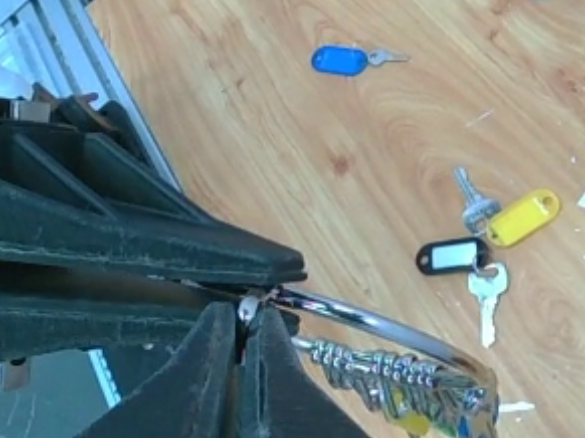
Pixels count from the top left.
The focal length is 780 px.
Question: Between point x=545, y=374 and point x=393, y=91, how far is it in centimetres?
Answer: Approximately 23.4cm.

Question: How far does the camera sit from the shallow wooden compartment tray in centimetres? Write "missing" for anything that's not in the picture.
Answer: missing

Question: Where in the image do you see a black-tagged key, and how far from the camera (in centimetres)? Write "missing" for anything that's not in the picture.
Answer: x=453, y=256, 50.5cm

